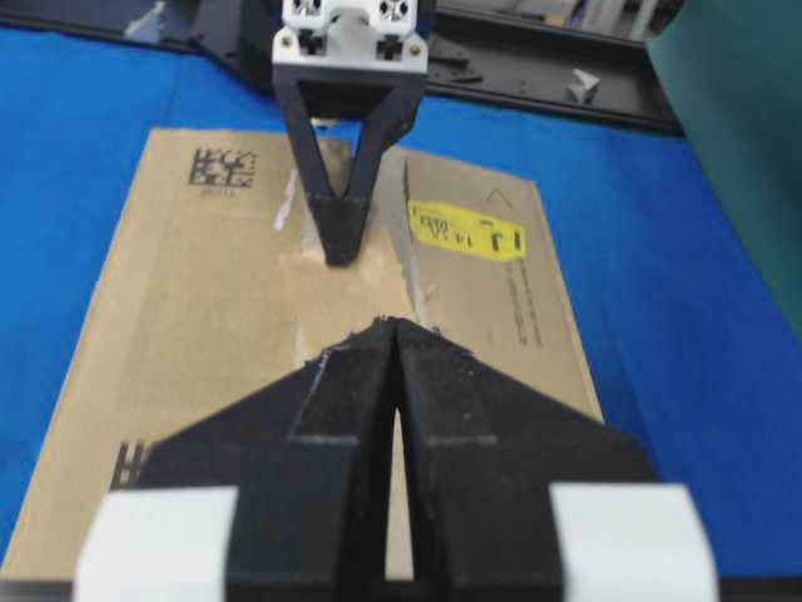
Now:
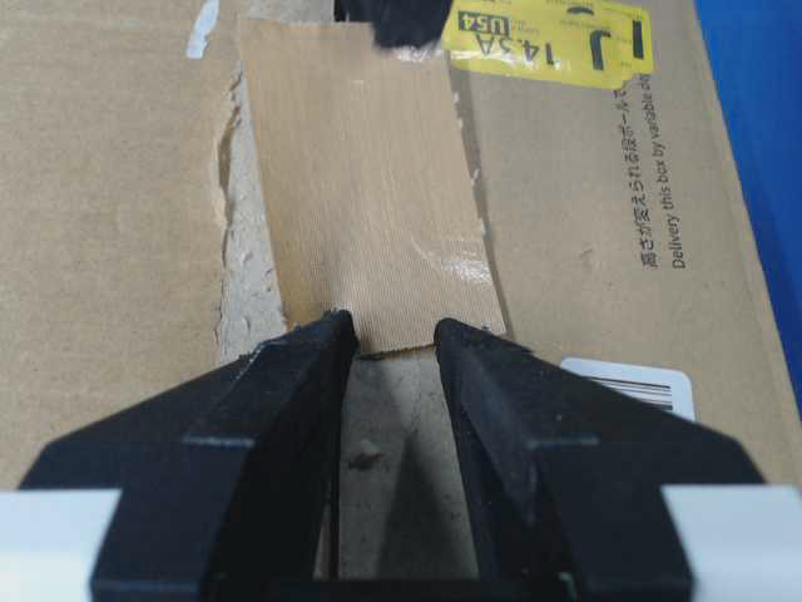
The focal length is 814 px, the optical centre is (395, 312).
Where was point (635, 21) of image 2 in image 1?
[516, 232]
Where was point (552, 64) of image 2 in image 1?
[470, 246]
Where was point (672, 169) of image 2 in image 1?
[535, 301]
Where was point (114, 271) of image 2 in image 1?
[236, 320]
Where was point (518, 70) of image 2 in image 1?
[452, 247]
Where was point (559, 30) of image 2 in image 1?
[474, 231]
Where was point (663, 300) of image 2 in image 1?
[531, 358]
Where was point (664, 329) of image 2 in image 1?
[532, 370]
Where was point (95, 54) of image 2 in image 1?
[225, 226]
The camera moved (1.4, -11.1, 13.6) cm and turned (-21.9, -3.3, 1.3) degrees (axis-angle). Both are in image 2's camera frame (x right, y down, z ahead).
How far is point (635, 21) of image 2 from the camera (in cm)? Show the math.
Match in image 1: (516, 232)
Lens distortion: small
Corrected for the turn = (516, 232) rotated by (21.9, 3.3, -1.3) degrees = (577, -119)
Parallax in y = -119 − 21 = -140 px
Pixels from centre = -119 − 312 = -431 px
Depth = (focal length × move down − pixels from centre × move ahead) ÷ parallax = (814 × (-11.1) − (-431) × 13.6) ÷ (-140) = (-9035.4 − (-5861.6)) ÷ (-140) = -3173.8 ÷ (-140) = 22.7 cm
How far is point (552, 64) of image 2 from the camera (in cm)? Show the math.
Match in image 1: (470, 246)
Lens distortion: small
Corrected for the turn = (470, 246) rotated by (21.9, 3.3, -1.3) degrees = (524, -99)
Parallax in y = -99 − 64 = -163 px
Pixels from centre = -99 − 312 = -411 px
Depth = (focal length × move down − pixels from centre × move ahead) ÷ parallax = (814 × (-11.1) − (-411) × 13.6) ÷ (-163) = (-9035.4 − (-5589.6)) ÷ (-163) = -3445.8 ÷ (-163) = 21.1 cm
